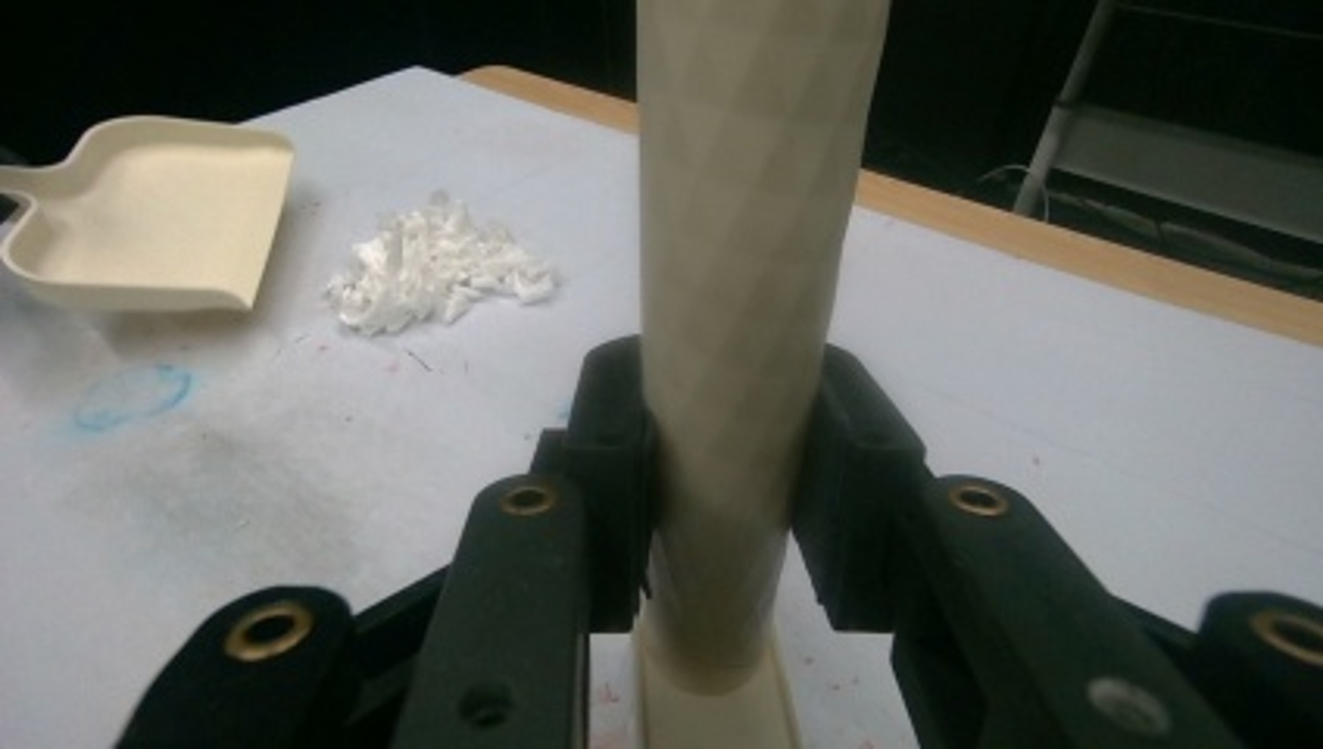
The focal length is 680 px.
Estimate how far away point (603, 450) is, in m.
0.077
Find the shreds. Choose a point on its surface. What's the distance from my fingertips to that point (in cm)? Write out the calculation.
Where the fingertips would meet: pixel (714, 413), depth ≈ 11.2 cm
Shreds: pixel (435, 266), depth ≈ 39.0 cm
Forward = object depth - fingertip depth = 39.0 - 11.2 = 27.8 cm
Right of the fingertips ≈ -13.8 cm
Down from the fingertips ≈ -6.8 cm
Distance = sqrt(forward^2 + right^2 + down^2) = sqrt(27.8^2 + (-13.8)^2 + (-6.8)^2) = 31.8 cm
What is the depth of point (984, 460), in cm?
29.3
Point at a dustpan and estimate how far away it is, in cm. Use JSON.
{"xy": [154, 213], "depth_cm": 38.0}
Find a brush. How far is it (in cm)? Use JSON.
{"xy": [750, 282], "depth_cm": 7.1}
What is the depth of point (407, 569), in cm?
25.1
